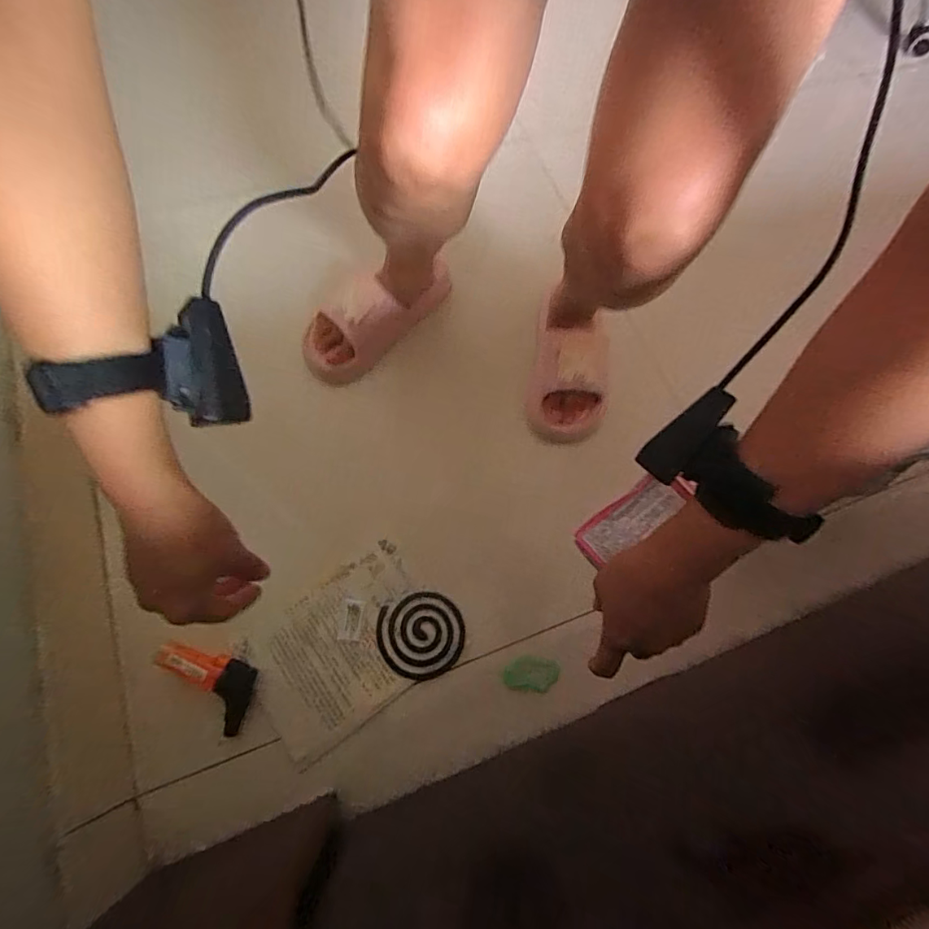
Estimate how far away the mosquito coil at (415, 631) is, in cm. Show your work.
Opposite edges: (420, 590), (420, 683)
Real size ≈ 10.8 cm
Size in the image = 683 - 590 = 93 px
Focal length ≈ 480 px
Distance from the camera = focal length × real size / size in the image = 480 × 10.8 / 93 = 55.7 cm
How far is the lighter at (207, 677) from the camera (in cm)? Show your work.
Opposite edges: (161, 647), (239, 733)
Real size ≈ 12.2 cm
Size in the image = √((239 - 161)² + (733 - 647)²) = 116 px
Distance from the camera = focal length × real size / size in the image = 480 × 12.2 / 116 = 50.5 cm
